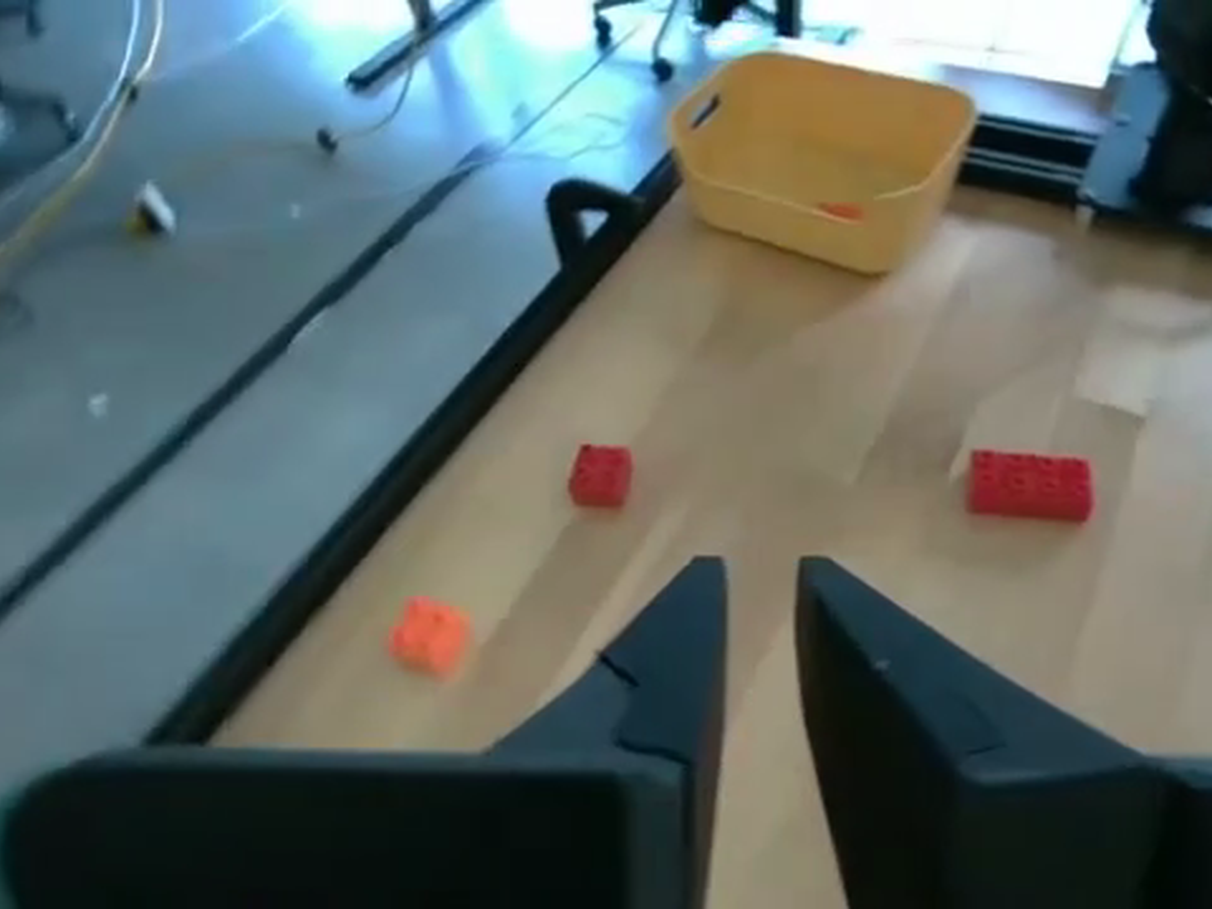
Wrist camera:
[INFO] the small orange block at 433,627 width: 38 mm
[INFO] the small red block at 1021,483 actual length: 64 mm
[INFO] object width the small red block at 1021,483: 35 mm
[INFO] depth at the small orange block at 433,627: 437 mm
